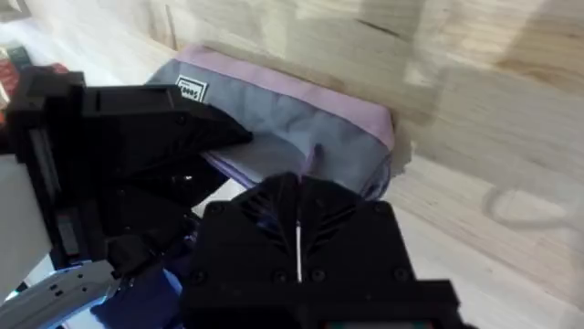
[INFO] the spot at column 31, row 215 z-depth: 6 inches
[INFO] estimated depth of the spot at column 456, row 68: 8 inches
[INFO] farther target (the spot at column 18, row 28, the spot at column 505, row 279): the spot at column 18, row 28
[INFO] far object the spot at column 272, row 198 vs the spot at column 409, row 309: the spot at column 272, row 198
[INFO] distance the spot at column 265, row 209 to the spot at column 409, row 309: 3 inches
[INFO] point-to-point distance the spot at column 272, row 198–the spot at column 18, row 28: 27 inches
[INFO] distance between the spot at column 31, row 215 and the spot at column 456, row 68: 9 inches
[INFO] the spot at column 265, row 209 camera depth: 6 inches
